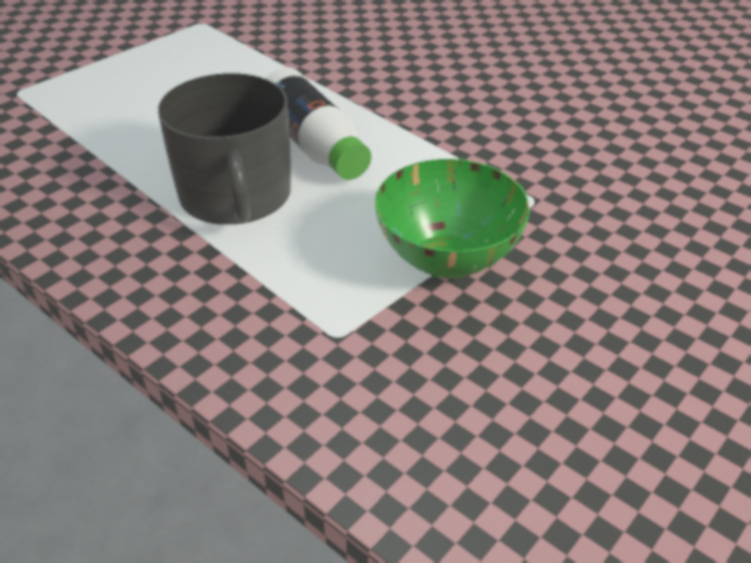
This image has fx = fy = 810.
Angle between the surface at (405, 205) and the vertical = 32°
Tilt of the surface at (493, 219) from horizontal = 54°
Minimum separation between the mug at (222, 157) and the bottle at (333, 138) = 15mm
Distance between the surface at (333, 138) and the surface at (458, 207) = 109mm
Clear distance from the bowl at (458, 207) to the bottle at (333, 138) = 58mm
